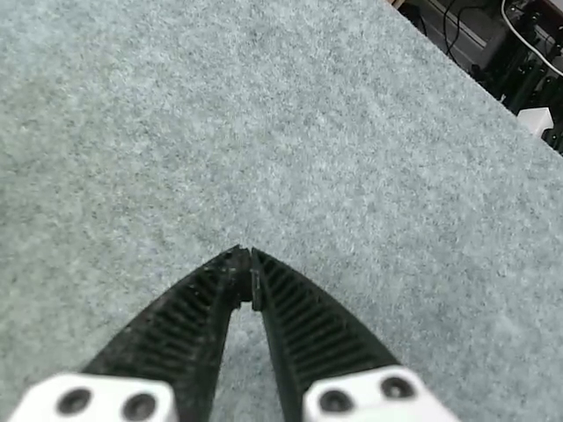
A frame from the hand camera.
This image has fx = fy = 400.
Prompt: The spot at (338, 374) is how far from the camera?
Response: 8.3 cm

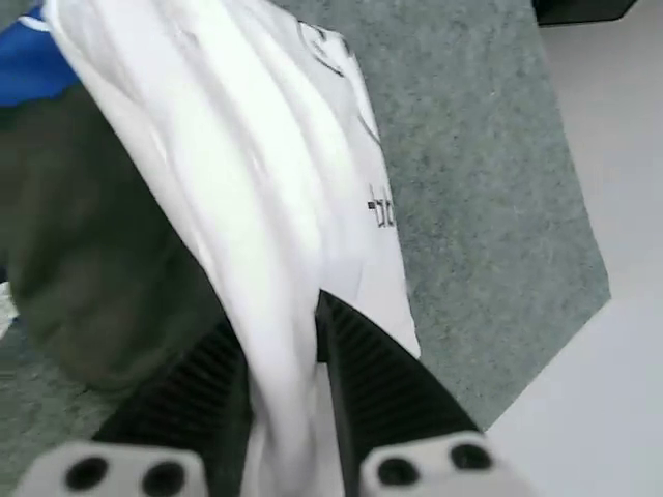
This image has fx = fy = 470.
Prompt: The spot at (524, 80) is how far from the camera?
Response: 37.9 cm

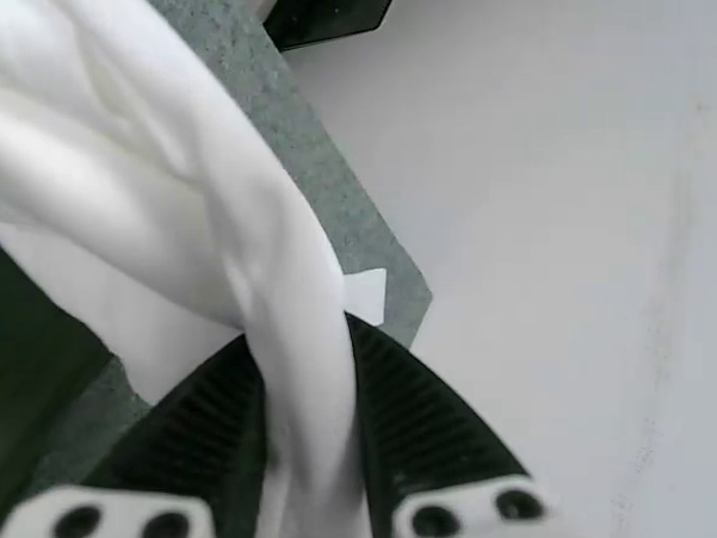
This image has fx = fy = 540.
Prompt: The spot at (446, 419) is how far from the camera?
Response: 9.8 cm

